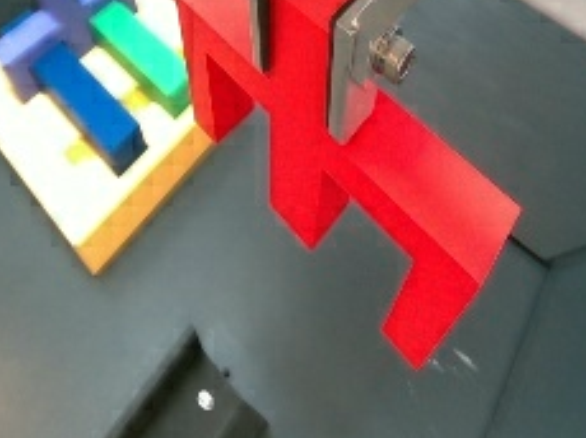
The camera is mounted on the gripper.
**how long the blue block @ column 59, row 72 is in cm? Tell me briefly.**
Around 13.6 cm long.

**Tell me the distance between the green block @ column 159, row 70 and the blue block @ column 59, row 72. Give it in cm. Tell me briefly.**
Straight line: 10.2 cm.

